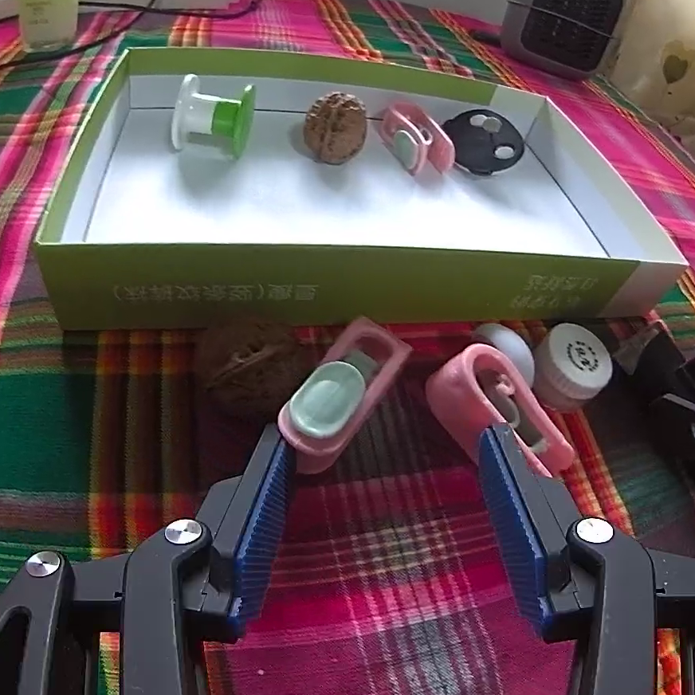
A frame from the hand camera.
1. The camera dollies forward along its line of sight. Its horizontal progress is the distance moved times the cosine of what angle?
about 52°
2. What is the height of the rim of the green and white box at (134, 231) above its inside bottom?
about 0.04 m
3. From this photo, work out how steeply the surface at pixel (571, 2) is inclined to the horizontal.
about 83°
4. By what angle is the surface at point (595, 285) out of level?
about 89°
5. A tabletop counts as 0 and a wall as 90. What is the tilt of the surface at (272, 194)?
about 2°
